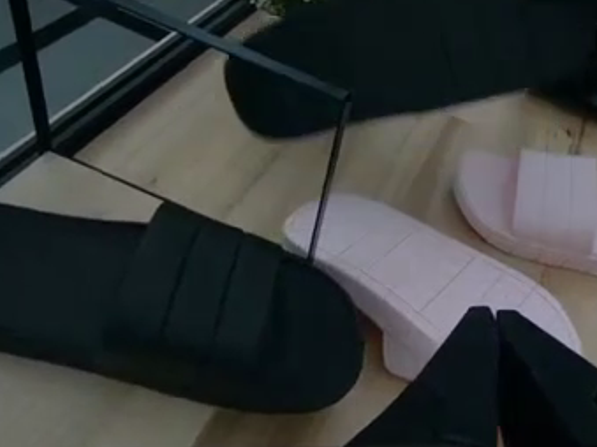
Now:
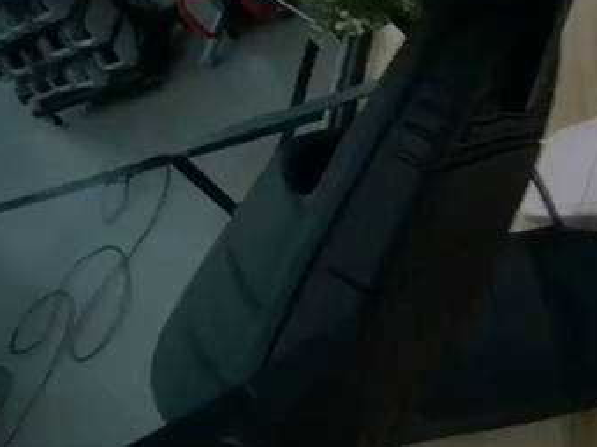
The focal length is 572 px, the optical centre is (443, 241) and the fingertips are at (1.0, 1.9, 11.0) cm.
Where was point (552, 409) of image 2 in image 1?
[211, 396]
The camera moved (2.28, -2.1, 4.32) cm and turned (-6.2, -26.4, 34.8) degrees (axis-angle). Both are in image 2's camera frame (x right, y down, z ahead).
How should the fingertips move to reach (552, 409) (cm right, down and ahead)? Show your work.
In image 1: (211, 396)
Lens distortion: small
With the camera's turn undone = (211, 396) rotated by (6.2, 26.4, -34.8) degrees = (576, 351)
Shift in y = 351 - 409 = -58 px
Pixels from centre = 351 - 241 = 110 px
Depth = (focal length · move down - pixels from centre · move ahead) / shift = (572 · (-2.1) - 110 · 4.32) / (-58) = (-1201.2 - 475.2) / (-58) = -1676.4 / (-58) = 28.9 cm
Right of the camera = (x - centre x) · depth / focal length = (552 - 443) · 28.9 / 572 = 5.5 cm
Down from the camera = (y - centre y) · depth / focal length = (409 - 241) · 28.9 / 572 = 8.5 cm
Offset = (right, down, depth) - fingertips = (5.5, 8.5, 28.9) - (1.0, 1.9, 11.0) = (4.5, 6.6, 17.9) cm
Between the fingers? no
